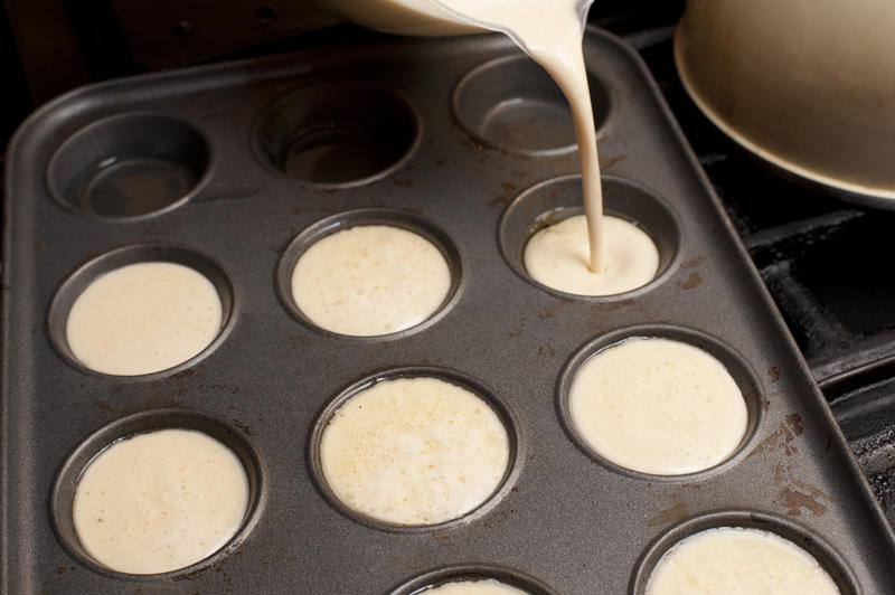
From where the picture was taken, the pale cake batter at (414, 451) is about 48.8 cm away.
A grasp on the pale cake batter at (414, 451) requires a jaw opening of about 6.3 cm.
